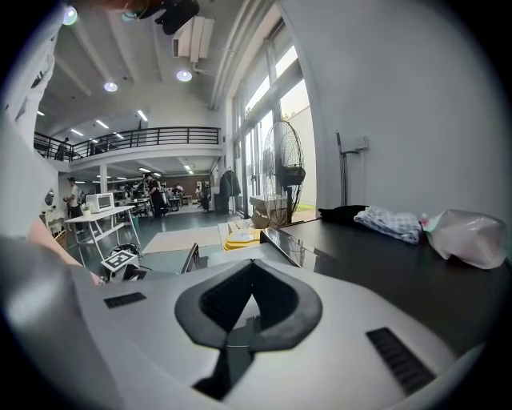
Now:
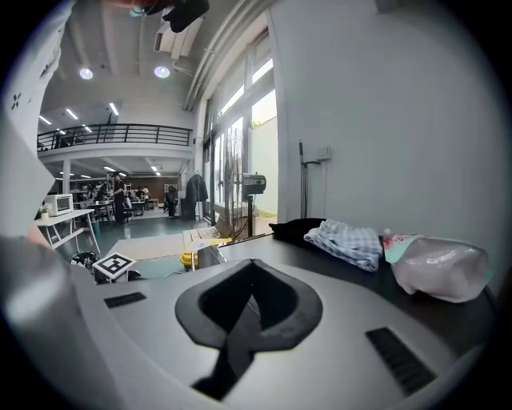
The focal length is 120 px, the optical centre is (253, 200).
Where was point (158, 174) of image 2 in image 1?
[191, 173]
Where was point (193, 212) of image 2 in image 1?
[226, 206]
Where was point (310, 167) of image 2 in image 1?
[348, 157]
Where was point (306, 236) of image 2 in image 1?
[356, 217]
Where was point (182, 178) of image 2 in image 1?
[214, 175]
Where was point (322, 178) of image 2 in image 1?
[361, 168]
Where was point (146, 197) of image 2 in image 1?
[181, 194]
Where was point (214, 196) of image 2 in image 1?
[246, 191]
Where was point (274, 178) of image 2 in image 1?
[312, 169]
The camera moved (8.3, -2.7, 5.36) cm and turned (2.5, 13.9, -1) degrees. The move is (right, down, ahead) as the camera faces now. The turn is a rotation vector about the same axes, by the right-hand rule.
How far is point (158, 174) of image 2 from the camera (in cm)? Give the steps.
Same point in image 1: (191, 173)
Lens distortion: too large to triangulate
Estimated depth ≈ 458.8 cm
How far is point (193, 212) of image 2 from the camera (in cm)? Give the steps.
Same point in image 1: (226, 206)
Lens distortion: small
Without the rotation = (226, 206) rotated by (-2.5, -13.9, 1) degrees = (193, 211)
Shift in y = 211 − 212 = -1 px, too small to triangulate
Estimated depth ≈ 422.7 cm
